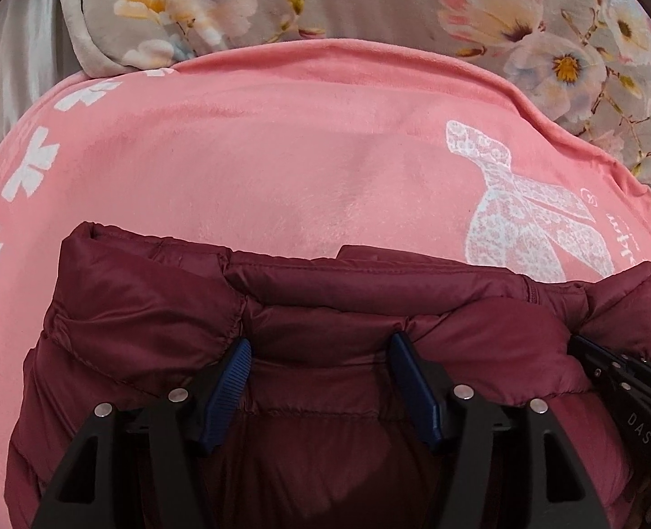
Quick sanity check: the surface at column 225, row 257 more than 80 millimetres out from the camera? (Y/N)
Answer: Y
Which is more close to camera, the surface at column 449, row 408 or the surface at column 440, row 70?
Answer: surface at column 449, row 408
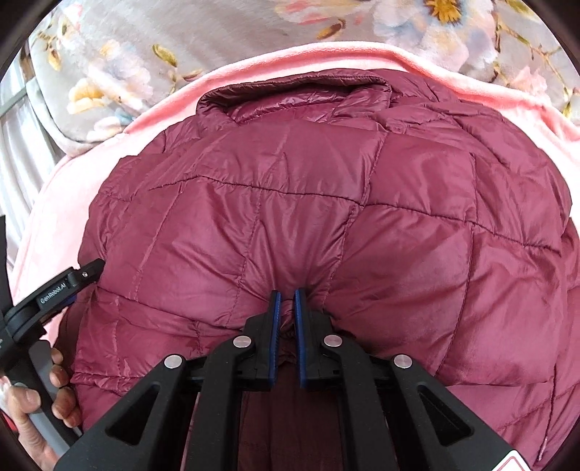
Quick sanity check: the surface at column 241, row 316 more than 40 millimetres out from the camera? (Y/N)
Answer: Y
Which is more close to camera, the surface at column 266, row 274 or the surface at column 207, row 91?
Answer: surface at column 266, row 274
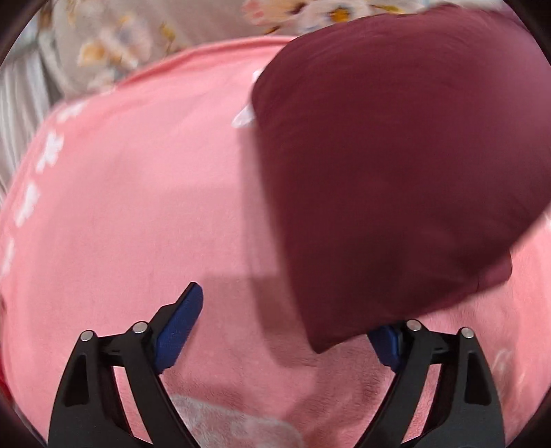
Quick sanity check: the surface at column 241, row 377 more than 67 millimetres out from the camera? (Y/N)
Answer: Y
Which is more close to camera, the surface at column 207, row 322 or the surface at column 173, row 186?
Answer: surface at column 207, row 322
